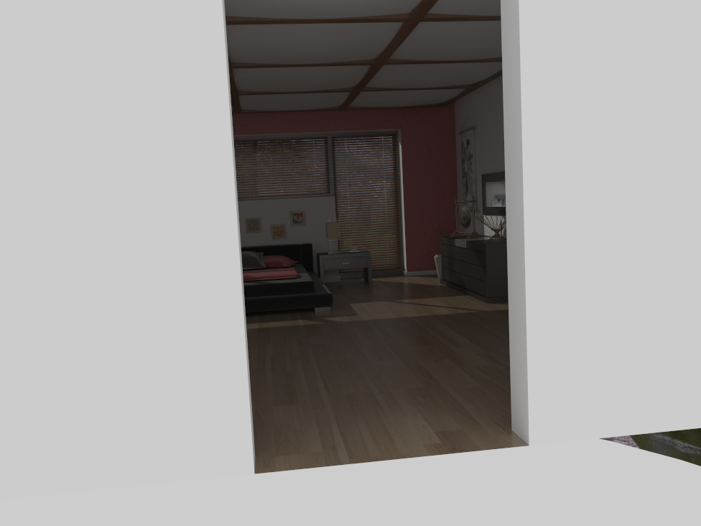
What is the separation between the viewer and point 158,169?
249 cm

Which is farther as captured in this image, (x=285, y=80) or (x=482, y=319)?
(x=285, y=80)

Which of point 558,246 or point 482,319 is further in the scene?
point 482,319

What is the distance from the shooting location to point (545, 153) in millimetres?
2698

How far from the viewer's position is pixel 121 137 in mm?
2462

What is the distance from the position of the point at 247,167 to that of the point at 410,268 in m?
2.74

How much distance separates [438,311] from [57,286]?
4272 millimetres

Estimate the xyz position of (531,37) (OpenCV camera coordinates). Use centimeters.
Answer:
(75, -94, 265)

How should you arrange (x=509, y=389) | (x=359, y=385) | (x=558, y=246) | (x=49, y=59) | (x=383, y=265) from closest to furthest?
1. (x=49, y=59)
2. (x=558, y=246)
3. (x=509, y=389)
4. (x=359, y=385)
5. (x=383, y=265)

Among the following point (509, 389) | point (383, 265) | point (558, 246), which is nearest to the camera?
point (558, 246)

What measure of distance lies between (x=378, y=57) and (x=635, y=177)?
340 centimetres

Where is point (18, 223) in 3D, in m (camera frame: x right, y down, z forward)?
(-1.28, -0.15, 2.44)

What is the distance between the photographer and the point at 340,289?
813 cm

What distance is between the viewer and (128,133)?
246cm

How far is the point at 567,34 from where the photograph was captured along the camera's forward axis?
2.67m

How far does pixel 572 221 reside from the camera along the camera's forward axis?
8.99 ft

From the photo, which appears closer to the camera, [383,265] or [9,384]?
[9,384]

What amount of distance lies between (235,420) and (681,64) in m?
2.42

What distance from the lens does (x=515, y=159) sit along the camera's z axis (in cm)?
276

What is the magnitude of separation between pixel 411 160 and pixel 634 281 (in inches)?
256

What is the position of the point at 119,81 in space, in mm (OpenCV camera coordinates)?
(-886, -696, 2444)

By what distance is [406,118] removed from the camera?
9.03 metres

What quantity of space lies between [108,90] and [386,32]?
2.89 m
